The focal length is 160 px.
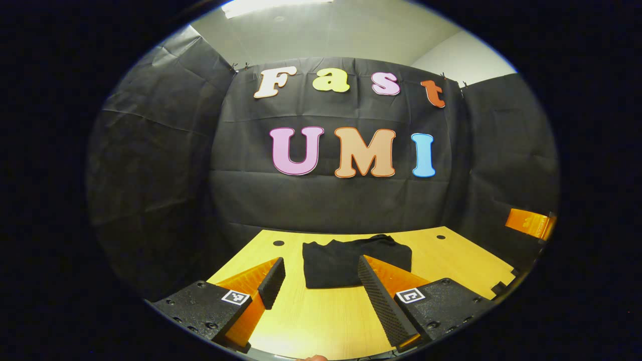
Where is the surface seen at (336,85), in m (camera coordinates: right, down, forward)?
(0.093, -0.644, 0.773)

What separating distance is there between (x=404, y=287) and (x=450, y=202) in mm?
1093

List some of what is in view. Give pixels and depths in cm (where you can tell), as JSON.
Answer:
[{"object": "black garment", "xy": [351, 260], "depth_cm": 43.1}, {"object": "wooden table", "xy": [452, 260]}]

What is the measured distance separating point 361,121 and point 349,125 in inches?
2.89

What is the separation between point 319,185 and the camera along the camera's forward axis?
832mm

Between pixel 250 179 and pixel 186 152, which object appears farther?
pixel 250 179

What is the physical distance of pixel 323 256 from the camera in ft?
1.51

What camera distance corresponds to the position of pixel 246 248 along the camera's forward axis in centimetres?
51.7

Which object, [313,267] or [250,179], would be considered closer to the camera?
[313,267]

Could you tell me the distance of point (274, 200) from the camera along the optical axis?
0.84 metres

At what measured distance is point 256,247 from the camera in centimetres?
53.3

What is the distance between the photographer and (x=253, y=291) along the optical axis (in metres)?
0.07

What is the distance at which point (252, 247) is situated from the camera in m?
0.53

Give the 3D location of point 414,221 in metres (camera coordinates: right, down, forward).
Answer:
(0.566, 0.270, 0.819)

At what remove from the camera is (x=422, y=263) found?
389 millimetres

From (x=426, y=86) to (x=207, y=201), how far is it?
170.5 cm

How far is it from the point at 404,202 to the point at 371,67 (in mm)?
1006

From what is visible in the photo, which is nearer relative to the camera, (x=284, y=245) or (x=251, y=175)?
(x=284, y=245)
